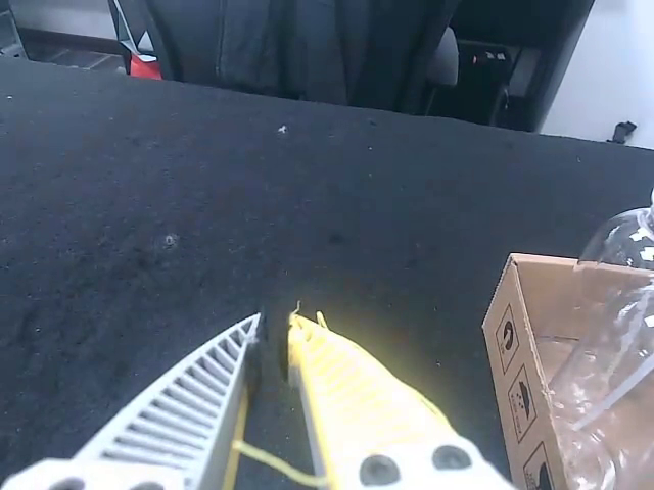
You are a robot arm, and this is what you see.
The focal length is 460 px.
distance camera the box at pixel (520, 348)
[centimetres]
19.2 centimeters
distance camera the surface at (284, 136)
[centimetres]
36.1 centimeters
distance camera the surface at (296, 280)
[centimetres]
25.6 centimeters
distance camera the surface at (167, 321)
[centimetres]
23.5 centimeters
